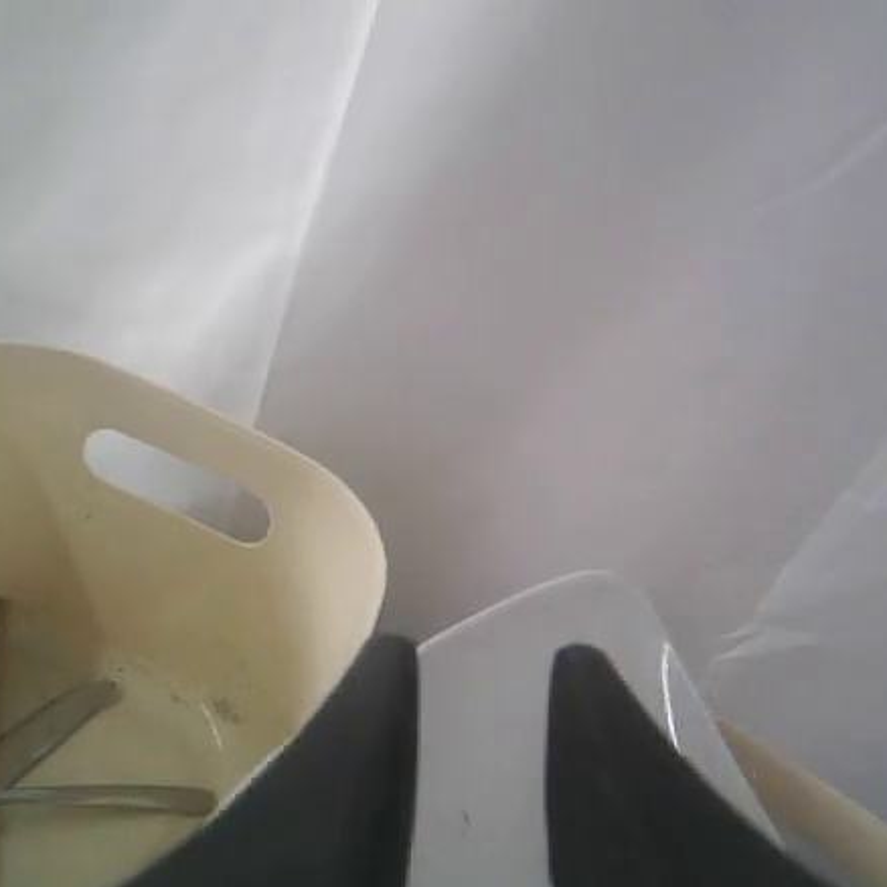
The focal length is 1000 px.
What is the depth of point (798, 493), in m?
0.413
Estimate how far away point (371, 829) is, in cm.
8.1
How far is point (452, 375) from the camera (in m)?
0.423
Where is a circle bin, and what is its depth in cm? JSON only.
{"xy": [225, 636], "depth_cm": 40.6}
